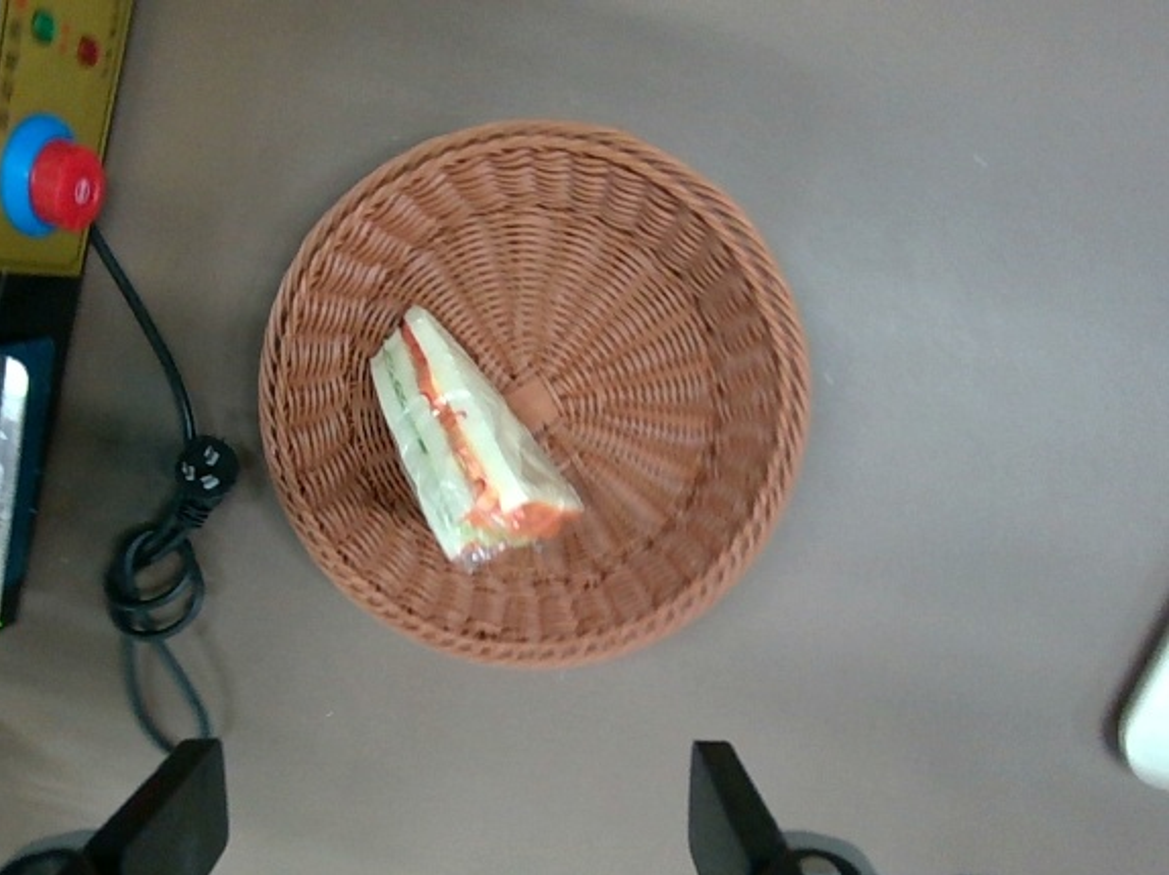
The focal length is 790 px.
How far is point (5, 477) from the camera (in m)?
0.393
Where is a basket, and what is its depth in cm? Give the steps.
Position in the image: (721, 267)
Edge pixels: (259, 392), (807, 392)
Size in pixels = 807 − 259 = 548 px
Actual size ≈ 29.0 cm
Depth = focal length × actual size / size in pixels = 790 × 29.0 / 548 = 41.8 cm
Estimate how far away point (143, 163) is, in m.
0.450
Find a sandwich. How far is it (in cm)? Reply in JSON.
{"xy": [467, 436], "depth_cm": 38.1}
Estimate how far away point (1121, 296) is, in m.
0.451
